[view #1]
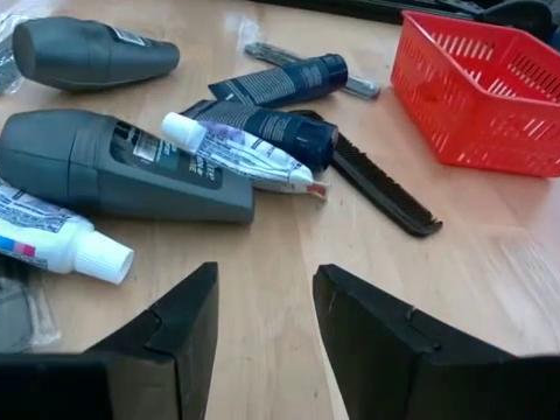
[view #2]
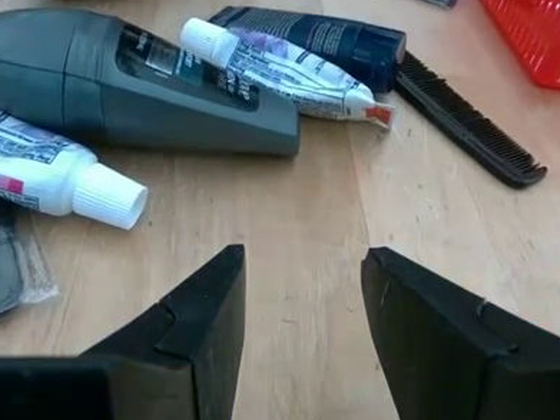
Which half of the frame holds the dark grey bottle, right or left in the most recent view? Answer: left
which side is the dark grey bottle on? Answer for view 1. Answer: left
